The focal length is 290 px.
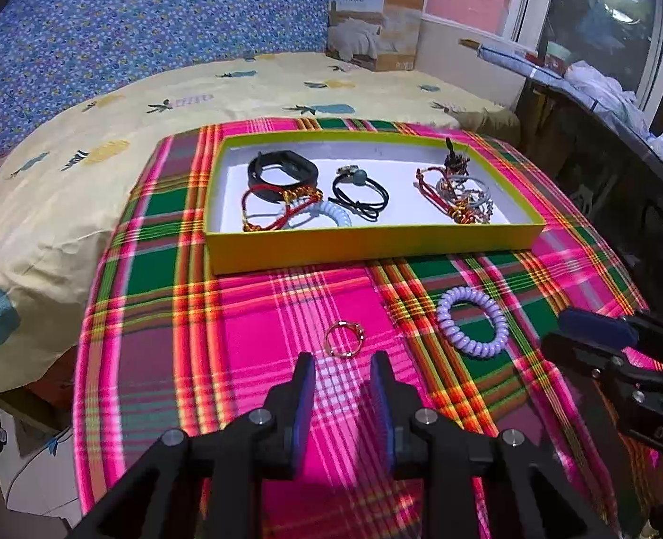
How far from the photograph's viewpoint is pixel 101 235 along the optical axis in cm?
31.1

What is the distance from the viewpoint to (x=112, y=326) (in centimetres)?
13.9

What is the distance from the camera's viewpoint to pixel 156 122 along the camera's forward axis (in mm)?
538

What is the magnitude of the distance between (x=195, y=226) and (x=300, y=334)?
0.393ft

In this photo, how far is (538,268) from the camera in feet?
0.711

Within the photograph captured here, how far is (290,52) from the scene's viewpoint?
1.186 m

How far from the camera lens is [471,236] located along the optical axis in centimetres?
19.8

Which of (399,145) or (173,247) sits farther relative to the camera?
(399,145)

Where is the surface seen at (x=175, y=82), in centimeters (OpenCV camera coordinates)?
(-59.4, -71.4, 81.3)

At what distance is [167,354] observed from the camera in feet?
0.442

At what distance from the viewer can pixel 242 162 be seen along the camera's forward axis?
0.873 ft

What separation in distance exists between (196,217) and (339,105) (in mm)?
594

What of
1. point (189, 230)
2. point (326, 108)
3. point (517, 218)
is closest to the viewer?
point (189, 230)

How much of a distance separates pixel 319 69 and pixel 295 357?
4.155 feet

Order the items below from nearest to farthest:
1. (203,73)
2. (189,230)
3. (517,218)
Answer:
(189,230) < (517,218) < (203,73)

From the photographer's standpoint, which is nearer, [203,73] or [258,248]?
[258,248]

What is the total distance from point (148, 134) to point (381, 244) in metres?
0.595

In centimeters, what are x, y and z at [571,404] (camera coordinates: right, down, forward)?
(16.6, 9.0, 13.3)

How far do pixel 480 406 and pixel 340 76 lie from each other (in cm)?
117.1

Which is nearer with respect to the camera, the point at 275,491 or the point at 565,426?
the point at 275,491

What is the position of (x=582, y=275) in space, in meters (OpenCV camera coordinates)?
(0.267, 0.002, 0.224)

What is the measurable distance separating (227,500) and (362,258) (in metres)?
0.163

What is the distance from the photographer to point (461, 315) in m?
0.176
